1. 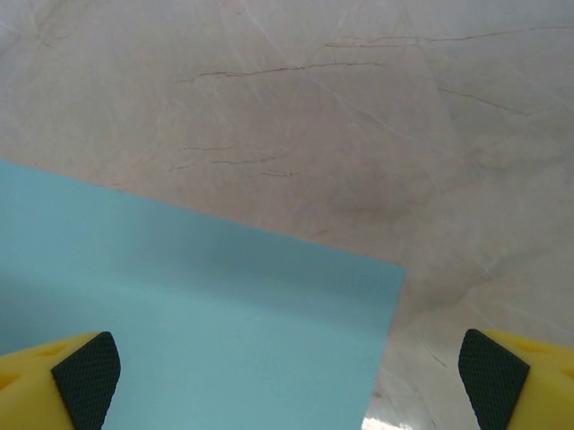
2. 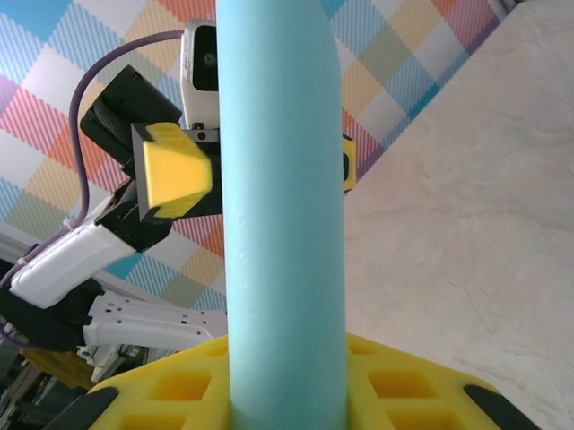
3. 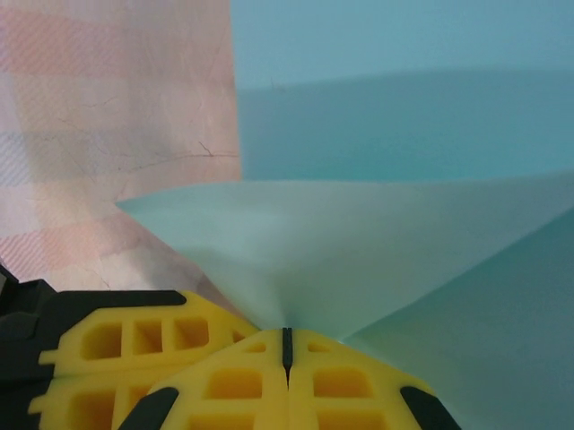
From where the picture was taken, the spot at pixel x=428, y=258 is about 7.4cm away.
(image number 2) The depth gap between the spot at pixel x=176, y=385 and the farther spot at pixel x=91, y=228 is 28.4cm.
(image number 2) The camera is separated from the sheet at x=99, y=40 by 60.8cm.
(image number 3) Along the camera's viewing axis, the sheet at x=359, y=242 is 8.2cm out.
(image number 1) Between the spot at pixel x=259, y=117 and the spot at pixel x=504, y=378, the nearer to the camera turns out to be the spot at pixel x=504, y=378.
